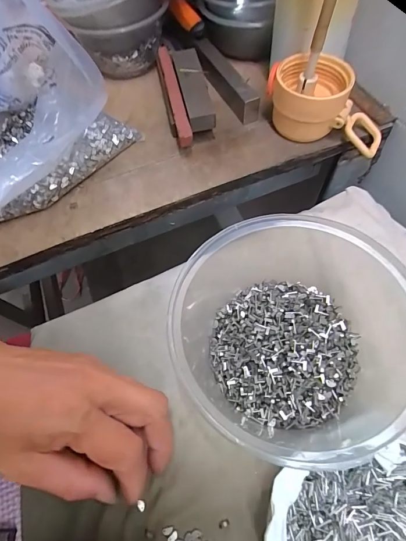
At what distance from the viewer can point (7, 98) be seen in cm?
30.8

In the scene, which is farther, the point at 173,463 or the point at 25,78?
the point at 25,78

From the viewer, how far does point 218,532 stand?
7.49 inches

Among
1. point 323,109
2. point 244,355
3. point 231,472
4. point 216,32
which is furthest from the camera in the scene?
point 216,32

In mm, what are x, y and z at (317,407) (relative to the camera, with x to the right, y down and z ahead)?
(74, 88, 211)

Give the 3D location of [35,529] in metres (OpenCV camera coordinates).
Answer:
(-0.099, 0.153, 0.194)

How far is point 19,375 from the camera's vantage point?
17.2 centimetres

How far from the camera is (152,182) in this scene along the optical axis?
295 millimetres

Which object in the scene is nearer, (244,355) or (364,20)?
(244,355)

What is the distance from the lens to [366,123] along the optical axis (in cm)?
29.9

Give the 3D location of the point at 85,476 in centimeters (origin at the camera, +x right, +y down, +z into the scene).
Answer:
(-6.4, 11.3, 17.9)

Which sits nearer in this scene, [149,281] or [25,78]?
[149,281]

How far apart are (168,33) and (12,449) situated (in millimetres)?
419

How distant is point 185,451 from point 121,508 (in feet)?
0.163

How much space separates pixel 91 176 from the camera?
0.303 metres

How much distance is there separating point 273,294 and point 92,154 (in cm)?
20.1

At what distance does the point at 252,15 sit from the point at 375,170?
0.201 metres

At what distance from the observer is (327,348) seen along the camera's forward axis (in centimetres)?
22.1

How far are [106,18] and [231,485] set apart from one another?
39.7cm

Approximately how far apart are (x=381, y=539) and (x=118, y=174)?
31.8cm

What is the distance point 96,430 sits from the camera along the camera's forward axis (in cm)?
16.2

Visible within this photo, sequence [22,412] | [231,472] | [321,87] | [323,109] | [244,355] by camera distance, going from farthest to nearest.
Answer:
[321,87]
[323,109]
[244,355]
[231,472]
[22,412]

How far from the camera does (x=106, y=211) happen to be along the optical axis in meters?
0.281
